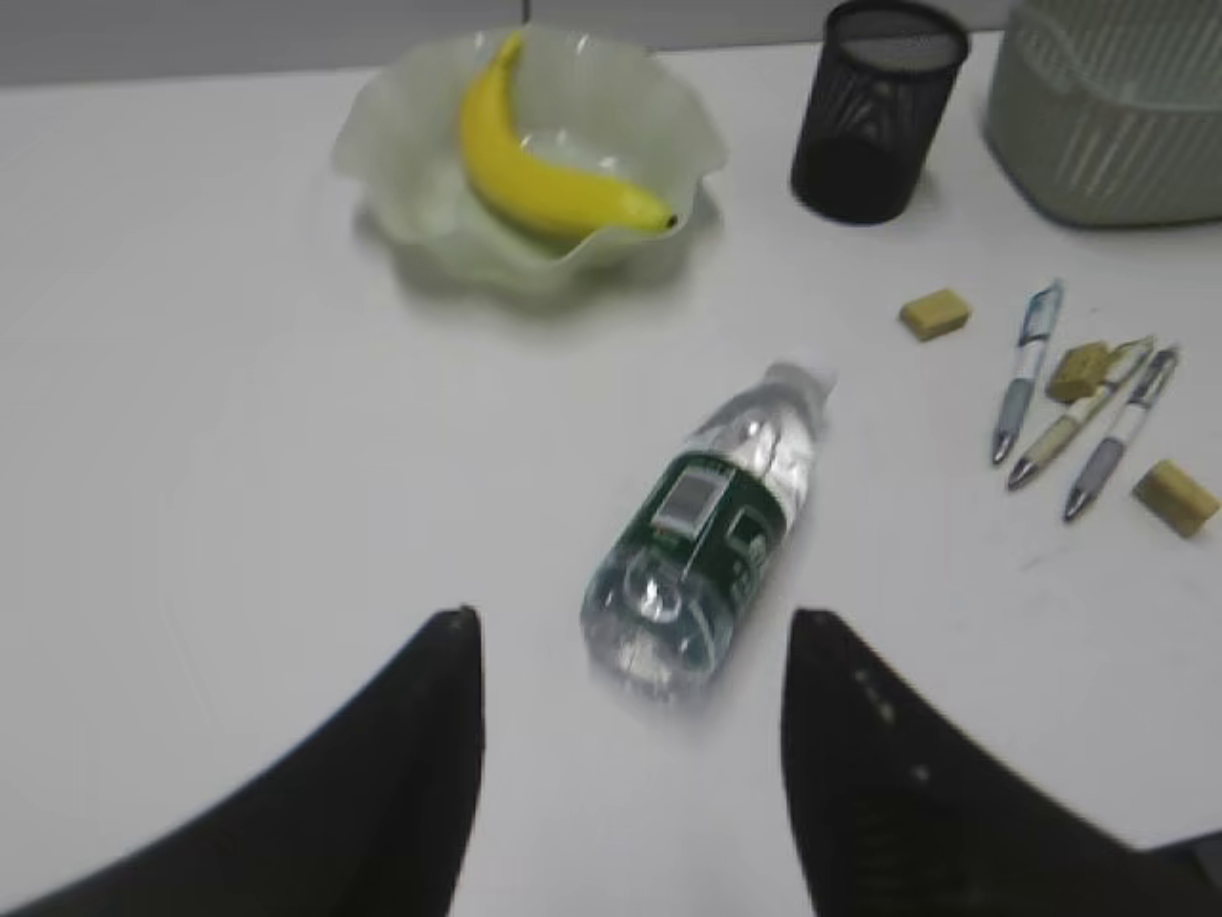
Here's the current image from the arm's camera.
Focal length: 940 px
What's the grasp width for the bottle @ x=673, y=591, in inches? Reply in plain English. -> The bottle @ x=673, y=591 is approximately 2.2 inches in width.
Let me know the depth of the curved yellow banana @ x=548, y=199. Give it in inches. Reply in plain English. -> The z-distance from the camera to the curved yellow banana @ x=548, y=199 is 20.0 inches.
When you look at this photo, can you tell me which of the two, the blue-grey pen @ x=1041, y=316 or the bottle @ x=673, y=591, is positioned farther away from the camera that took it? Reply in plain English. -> Between the blue-grey pen @ x=1041, y=316 and the bottle @ x=673, y=591, the more distant from the lens is the blue-grey pen.
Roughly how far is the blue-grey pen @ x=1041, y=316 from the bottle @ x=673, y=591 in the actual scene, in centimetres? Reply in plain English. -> The distance of the blue-grey pen @ x=1041, y=316 from the bottle @ x=673, y=591 is about 30.1 centimetres.
